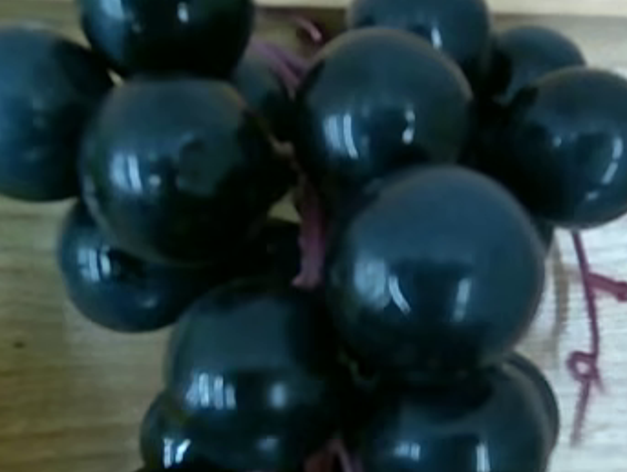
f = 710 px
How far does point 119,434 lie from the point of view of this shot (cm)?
About 13.6 cm.
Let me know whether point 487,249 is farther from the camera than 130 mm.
No.
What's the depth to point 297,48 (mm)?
About 129 mm.
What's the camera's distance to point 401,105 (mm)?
About 79 mm.
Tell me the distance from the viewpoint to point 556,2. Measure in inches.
About 4.6 in.
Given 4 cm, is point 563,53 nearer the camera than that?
No.
